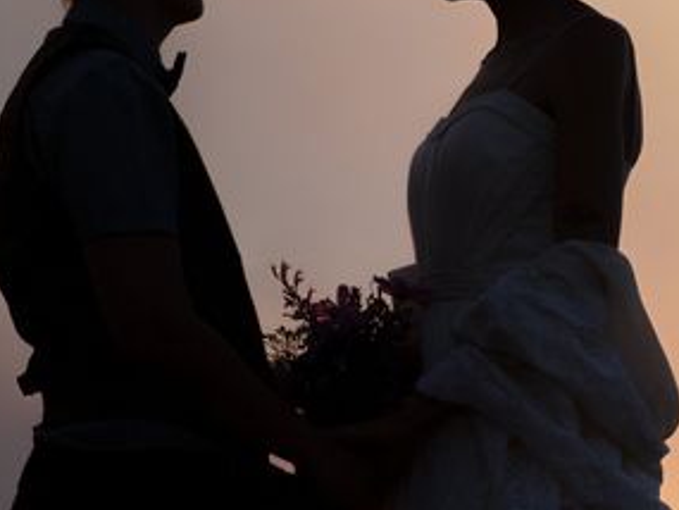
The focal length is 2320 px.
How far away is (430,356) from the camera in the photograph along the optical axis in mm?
5338

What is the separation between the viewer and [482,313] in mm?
5145

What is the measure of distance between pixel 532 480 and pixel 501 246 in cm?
56

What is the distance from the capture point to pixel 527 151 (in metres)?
5.33

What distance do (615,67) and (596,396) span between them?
78 centimetres

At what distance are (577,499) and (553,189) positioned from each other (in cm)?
72

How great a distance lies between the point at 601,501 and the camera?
5.16 meters

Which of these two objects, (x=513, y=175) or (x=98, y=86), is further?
(x=513, y=175)

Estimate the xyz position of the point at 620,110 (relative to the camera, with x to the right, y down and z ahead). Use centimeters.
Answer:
(65, -33, 536)

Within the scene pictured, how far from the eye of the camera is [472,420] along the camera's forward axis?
17.1 feet

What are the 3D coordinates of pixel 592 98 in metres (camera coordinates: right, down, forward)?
(0.58, -0.36, 5.29)

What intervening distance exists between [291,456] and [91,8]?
1.00 metres

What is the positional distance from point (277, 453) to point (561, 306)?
0.82 metres

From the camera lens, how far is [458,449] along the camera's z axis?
5.21 metres

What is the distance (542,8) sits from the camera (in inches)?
221

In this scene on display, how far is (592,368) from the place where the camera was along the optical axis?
16.9 ft

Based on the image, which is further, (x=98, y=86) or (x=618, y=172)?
(x=618, y=172)

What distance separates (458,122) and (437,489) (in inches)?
34.9

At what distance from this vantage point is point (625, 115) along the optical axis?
18.2ft

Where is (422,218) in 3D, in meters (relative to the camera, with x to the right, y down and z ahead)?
(0.20, -0.09, 5.51)
